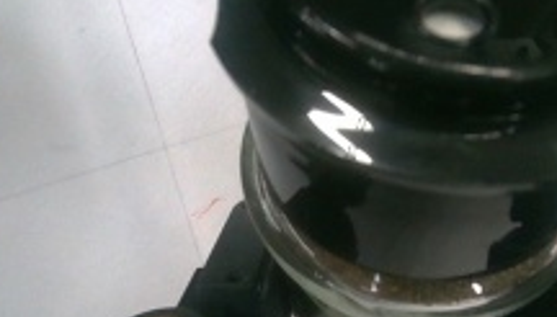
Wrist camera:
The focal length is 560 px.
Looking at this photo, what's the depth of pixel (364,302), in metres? 0.059
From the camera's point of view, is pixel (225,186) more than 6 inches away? Yes
